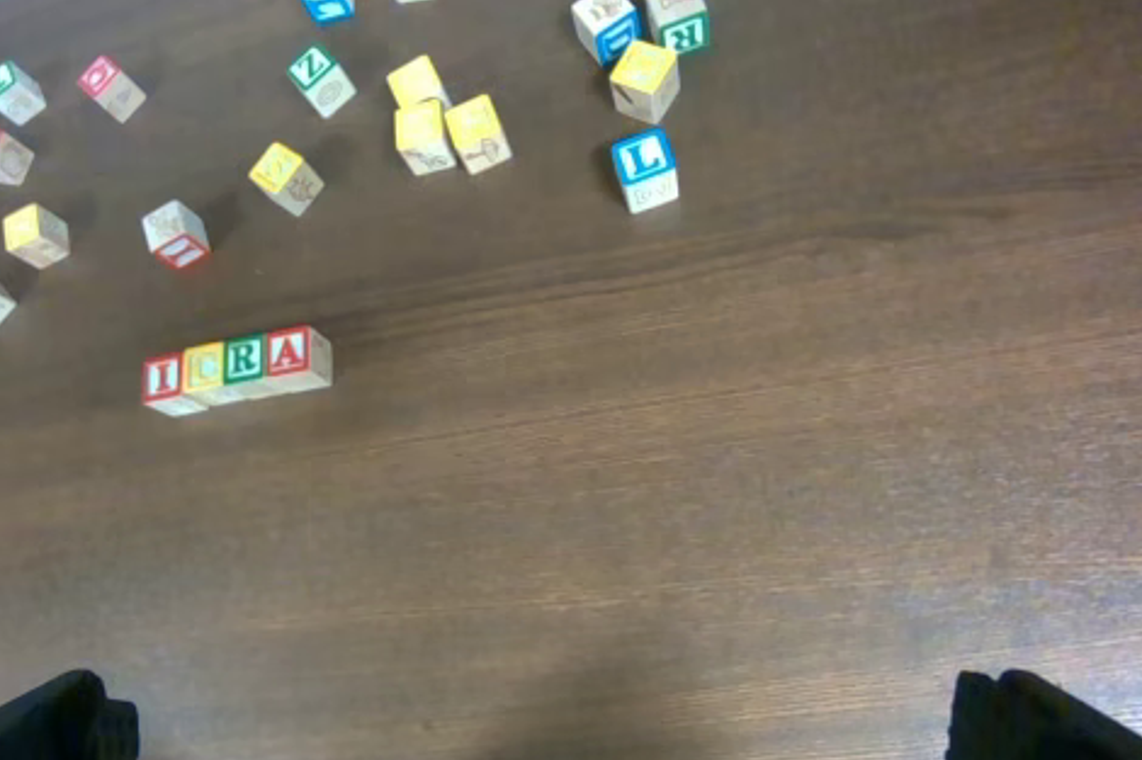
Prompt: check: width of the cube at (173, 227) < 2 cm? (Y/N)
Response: N

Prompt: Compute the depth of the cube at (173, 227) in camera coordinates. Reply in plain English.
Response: The scene depth at the cube at (173, 227) is 54.0 cm.

